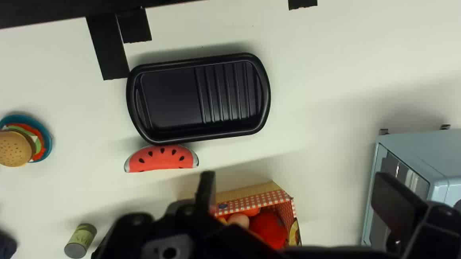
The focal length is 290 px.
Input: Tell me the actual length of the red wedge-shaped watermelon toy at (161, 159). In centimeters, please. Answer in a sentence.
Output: A ruler laid along the red wedge-shaped watermelon toy at (161, 159) would read about 12.8 cm.
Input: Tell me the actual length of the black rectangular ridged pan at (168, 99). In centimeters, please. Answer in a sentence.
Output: A ruler laid along the black rectangular ridged pan at (168, 99) would read about 25.8 cm.
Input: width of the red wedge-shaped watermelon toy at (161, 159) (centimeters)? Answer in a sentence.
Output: The estimated width of the red wedge-shaped watermelon toy at (161, 159) is 4.4 cm.
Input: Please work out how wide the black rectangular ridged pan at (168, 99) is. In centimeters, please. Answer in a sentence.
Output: In reality, the black rectangular ridged pan at (168, 99) is 15.2 cm wide.
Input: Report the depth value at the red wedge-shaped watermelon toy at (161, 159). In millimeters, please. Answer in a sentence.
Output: Looking through the camera, the red wedge-shaped watermelon toy at (161, 159) is about 544 mm away.
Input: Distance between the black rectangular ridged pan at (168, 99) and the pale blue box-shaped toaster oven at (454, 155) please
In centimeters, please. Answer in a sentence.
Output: The Euclidean distance from the black rectangular ridged pan at (168, 99) to the pale blue box-shaped toaster oven at (454, 155) measures 52.4 cm.
